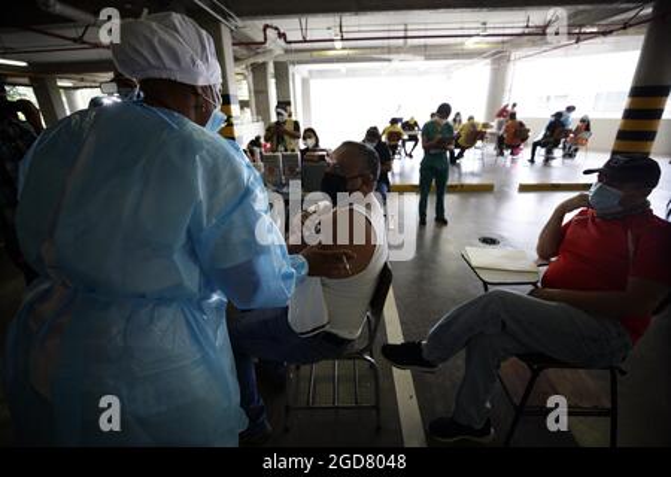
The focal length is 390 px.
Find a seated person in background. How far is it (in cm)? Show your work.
Pixel: (318, 297)
Opposite edges: (243, 440), (377, 160)
Apparent size = sqrt((377 - 243)**2 + (440 - 160)**2) = 310 px
True size ~ 116.4 cm
Distance from the camera = focal length * true size / apparent size = 390 * 116.4 / 310 = 146.4 cm
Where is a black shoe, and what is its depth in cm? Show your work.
Pixel: (460, 431)
Opposite edges: (430, 428), (492, 434)
Apparent size = sqrt((492 - 430)**2 + (434 - 428)**2) = 62 px
True size ~ 25.6 cm
Distance from the camera = focal length * true size / apparent size = 390 * 25.6 / 62 = 161.0 cm
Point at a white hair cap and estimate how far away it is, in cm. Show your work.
Pixel: (167, 49)
Opposite edges: (112, 43), (218, 61)
Apparent size = sqrt((218 - 112)**2 + (61 - 43)**2) = 108 px
True size ~ 26.8 cm
Distance from the camera = focal length * true size / apparent size = 390 * 26.8 / 108 = 96.8 cm
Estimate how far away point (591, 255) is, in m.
1.513
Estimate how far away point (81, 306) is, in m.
0.913
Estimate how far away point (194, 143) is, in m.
0.916
